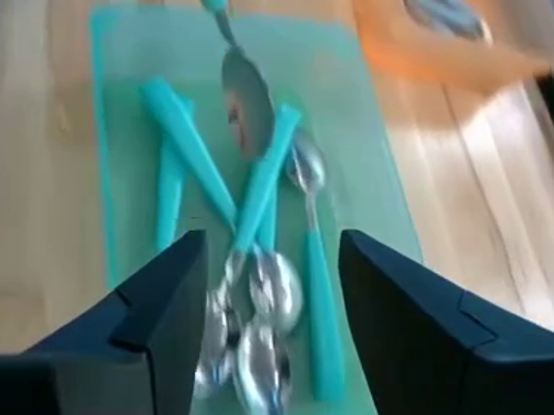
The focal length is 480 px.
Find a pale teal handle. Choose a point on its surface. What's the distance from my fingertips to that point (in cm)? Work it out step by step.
Where the fingertips would meet: pixel (286, 259), depth ≈ 10.9 cm
Pale teal handle: pixel (161, 101), depth ≈ 31.6 cm
Ahead = object depth - fingertip depth = 31.6 - 10.9 = 20.7 cm
Right of the fingertips ≈ -6.2 cm
Down from the fingertips ≈ -6.9 cm
Straight-line distance = √(ahead² + right² + down²) = √(20.7² + (-6.2)² + (-6.9)²) = 22.7 cm
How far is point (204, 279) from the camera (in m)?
0.099
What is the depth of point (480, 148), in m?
0.444
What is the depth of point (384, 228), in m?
0.370
